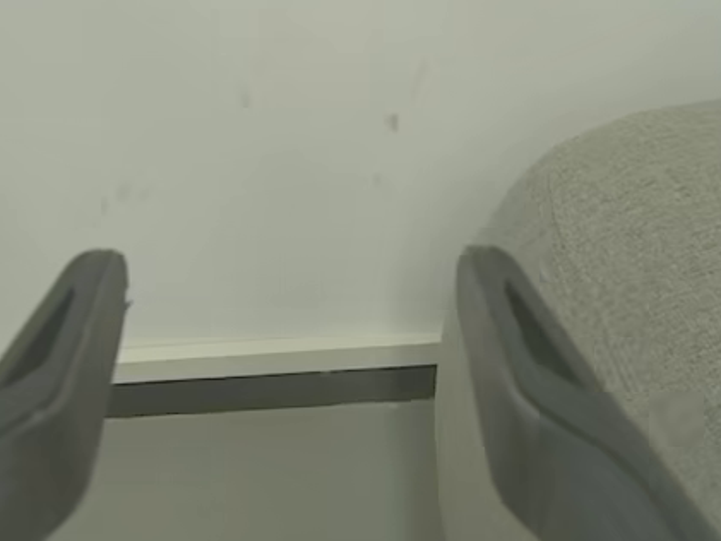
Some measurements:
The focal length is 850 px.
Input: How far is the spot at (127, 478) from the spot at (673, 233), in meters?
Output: approximately 0.470 meters
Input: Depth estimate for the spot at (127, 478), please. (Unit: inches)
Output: approximately 24.7 inches
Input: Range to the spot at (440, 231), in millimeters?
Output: approximately 556 millimeters
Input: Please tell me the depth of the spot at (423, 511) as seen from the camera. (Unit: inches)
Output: approximately 23.4 inches
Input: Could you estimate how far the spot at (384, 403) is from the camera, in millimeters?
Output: approximately 668 millimeters
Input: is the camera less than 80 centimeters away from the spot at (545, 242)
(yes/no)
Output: yes
